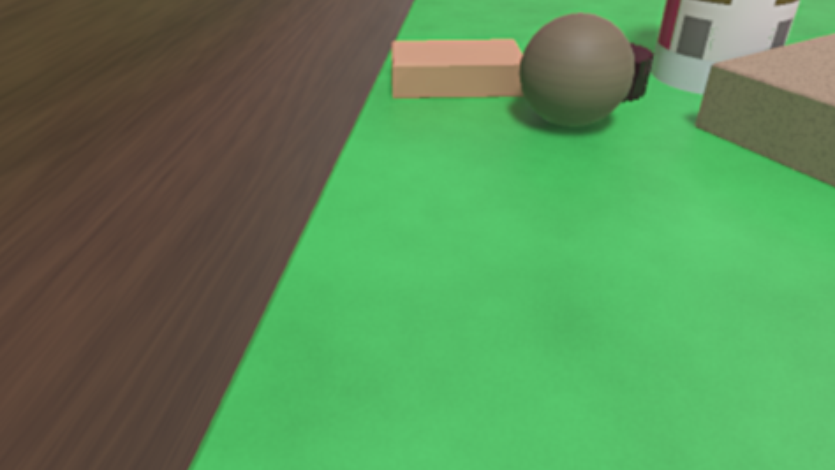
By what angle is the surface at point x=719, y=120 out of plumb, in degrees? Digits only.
0
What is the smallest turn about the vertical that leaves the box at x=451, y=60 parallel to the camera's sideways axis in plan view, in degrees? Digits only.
3
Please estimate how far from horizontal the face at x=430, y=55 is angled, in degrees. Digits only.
1
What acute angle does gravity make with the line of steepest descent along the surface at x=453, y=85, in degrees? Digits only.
0
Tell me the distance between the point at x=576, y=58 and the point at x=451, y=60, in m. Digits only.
0.064
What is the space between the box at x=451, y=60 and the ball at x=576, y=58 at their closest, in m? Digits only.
0.009
